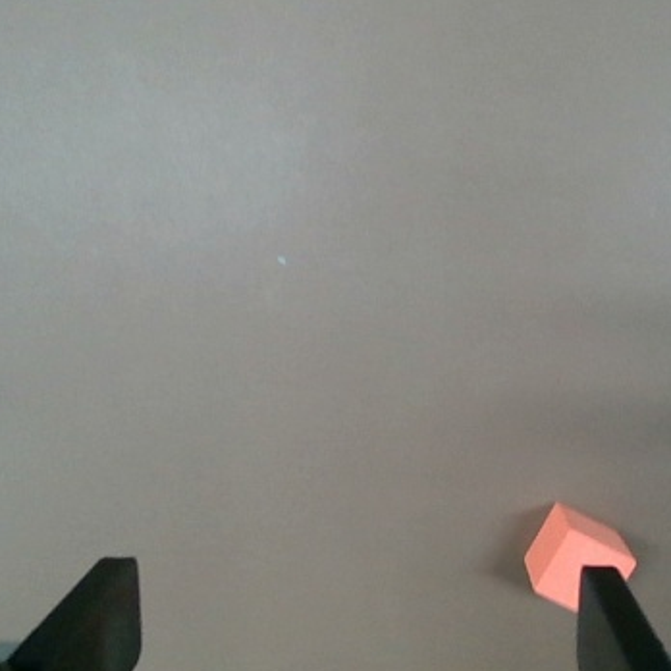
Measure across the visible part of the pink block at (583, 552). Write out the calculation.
Physical span ~ 7.3 cm
Opposite edges: (559, 602), (599, 523)
Span in pixels = sqrt((599 - 559)**2 + (602 - 523)**2) = 89 px
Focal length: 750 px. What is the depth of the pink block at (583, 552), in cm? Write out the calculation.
Distance = focal length * physical span / span in pixels = 750 * 7.3 / 89 = 61.5 cm
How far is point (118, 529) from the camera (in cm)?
65.9
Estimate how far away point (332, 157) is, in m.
0.613
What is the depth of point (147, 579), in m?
0.666
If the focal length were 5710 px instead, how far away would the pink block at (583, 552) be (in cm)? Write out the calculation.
Distance = focal length * physical span / span in pixels = 5710 * 7.3 / 89 = 468.3 cm
